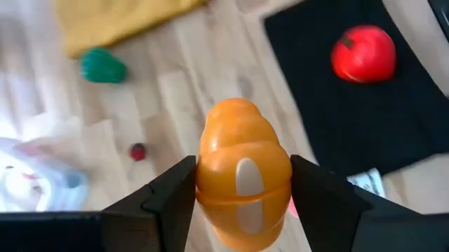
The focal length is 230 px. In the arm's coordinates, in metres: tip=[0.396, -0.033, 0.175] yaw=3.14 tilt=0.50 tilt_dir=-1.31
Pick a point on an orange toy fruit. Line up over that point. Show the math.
Orange toy fruit: at (241, 174)
Spot straight below the gripper: (246, 167)
Error right in the picture ≈ -0.001 m
Error up in the picture ≈ -0.001 m
Picture right, in the arm's axes = (cos(yaw), sin(yaw)) = (cos(3.14), sin(3.14)) = (-1.000, 0.002)
Picture up, in the arm's axes = (-sin(yaw), cos(yaw)) = (-0.002, -1.000)
Move = error right * picture right + error up * picture up = -0.001 * (-1.000, 0.002) + (-0.001) * (-0.002, -1.000) = (0.001, 0.001) m
Target = tip + move = (0.396, -0.033) + (0.001, 0.001) = (0.397, -0.032) m
Distance to move = sqrt(0.001^2 + 0.001^2) = 0.001 m
Lined up before the move (within 0.02 m)? 0.001 < 0.02, so yes
